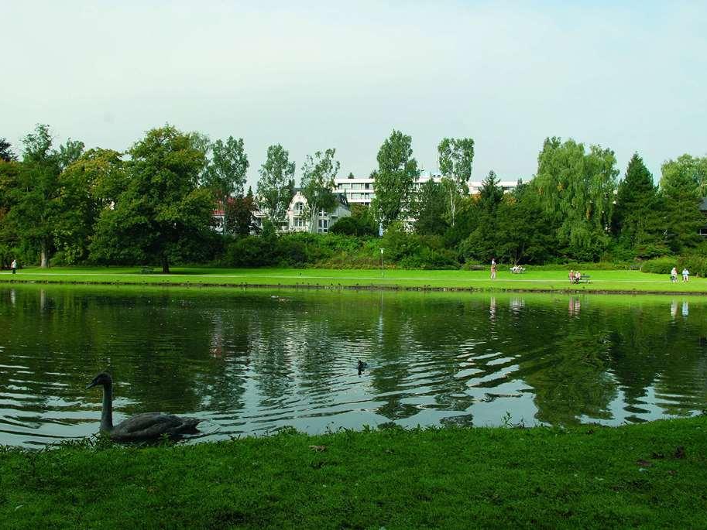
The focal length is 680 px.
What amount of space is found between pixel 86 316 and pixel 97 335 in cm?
720

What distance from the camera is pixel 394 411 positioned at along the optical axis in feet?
45.2

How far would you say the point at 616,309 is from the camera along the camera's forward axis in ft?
124

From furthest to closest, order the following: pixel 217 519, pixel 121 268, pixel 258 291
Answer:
pixel 121 268 → pixel 258 291 → pixel 217 519

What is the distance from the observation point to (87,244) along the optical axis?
7717 centimetres

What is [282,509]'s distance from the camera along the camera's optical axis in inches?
278

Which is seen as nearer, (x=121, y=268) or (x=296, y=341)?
(x=296, y=341)

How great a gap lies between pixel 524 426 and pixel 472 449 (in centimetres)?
267

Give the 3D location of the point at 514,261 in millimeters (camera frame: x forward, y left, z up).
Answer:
(79268, -18831, 447)

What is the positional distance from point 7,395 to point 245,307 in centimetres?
2201

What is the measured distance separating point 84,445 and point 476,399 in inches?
324

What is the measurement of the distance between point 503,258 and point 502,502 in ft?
243

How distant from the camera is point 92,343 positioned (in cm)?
2239

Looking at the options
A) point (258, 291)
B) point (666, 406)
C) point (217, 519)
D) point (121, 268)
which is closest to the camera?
point (217, 519)

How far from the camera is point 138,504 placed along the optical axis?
7.23m

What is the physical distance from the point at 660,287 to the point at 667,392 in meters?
41.4

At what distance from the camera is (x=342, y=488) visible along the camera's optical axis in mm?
7673

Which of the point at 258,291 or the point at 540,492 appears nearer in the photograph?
the point at 540,492

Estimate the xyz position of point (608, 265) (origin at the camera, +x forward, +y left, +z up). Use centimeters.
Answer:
(7771, -2922, -9)

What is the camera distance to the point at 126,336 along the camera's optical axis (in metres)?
24.1

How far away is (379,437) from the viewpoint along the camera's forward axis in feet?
33.2

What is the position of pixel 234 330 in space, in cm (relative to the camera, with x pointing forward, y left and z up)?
(2662, 467, -258)

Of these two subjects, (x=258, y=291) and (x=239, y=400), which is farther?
(x=258, y=291)
